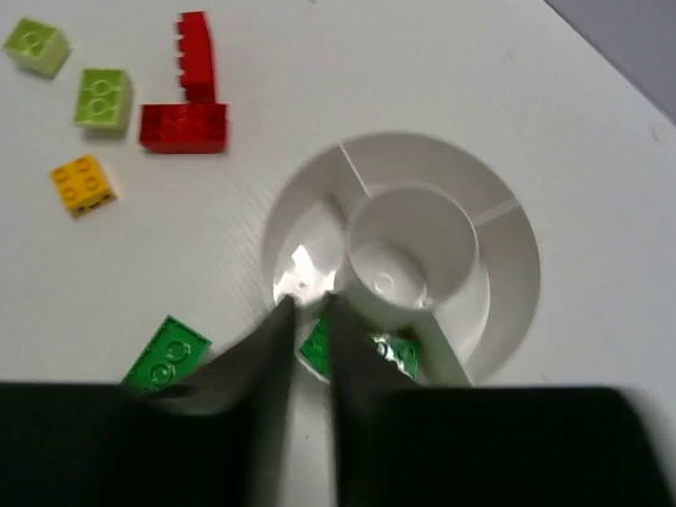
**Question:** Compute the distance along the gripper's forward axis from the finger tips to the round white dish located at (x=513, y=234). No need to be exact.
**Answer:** about 10 cm

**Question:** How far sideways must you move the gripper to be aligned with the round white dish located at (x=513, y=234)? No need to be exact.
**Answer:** 11 cm to the right

